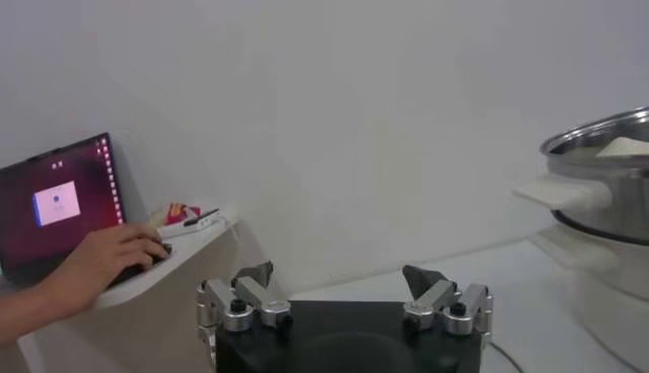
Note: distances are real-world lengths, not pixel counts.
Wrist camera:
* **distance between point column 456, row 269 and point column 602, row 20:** 0.487 m.
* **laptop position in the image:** column 57, row 204
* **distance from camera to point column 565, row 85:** 0.582 m.
